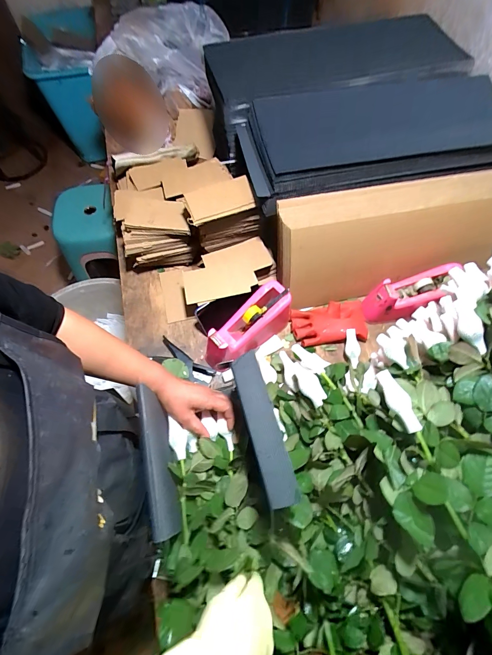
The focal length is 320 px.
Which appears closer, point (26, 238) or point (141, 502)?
point (141, 502)

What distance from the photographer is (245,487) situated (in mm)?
501

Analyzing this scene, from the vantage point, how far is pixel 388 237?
0.633 metres

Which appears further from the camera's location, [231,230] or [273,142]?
[273,142]

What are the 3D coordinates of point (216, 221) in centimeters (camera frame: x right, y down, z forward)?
(-6.0, -22.0, 65.8)

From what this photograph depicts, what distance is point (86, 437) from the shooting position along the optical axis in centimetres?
28.6

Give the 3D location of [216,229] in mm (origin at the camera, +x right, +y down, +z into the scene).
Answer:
(-63, -210, 679)

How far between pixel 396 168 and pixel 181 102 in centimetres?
73.6

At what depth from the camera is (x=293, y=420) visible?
566 mm

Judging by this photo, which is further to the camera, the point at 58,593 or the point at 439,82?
the point at 439,82

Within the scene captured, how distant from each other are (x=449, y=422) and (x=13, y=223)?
2484 mm

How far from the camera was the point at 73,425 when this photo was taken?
27.3cm

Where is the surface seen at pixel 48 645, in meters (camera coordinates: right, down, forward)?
(-0.129, 0.209, 0.209)

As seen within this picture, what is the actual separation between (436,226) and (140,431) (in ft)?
2.146

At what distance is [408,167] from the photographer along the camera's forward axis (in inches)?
24.71

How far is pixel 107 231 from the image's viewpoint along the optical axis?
4.220 feet

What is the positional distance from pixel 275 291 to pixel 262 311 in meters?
0.051

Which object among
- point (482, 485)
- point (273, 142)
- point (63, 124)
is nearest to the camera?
point (482, 485)

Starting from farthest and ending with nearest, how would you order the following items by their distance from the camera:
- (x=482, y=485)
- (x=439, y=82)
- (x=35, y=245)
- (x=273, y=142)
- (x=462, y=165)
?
(x=35, y=245) → (x=273, y=142) → (x=439, y=82) → (x=462, y=165) → (x=482, y=485)

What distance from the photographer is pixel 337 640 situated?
0.459m

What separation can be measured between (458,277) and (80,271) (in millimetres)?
1402

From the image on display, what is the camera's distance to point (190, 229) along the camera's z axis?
0.700 meters

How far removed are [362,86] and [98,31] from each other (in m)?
1.823
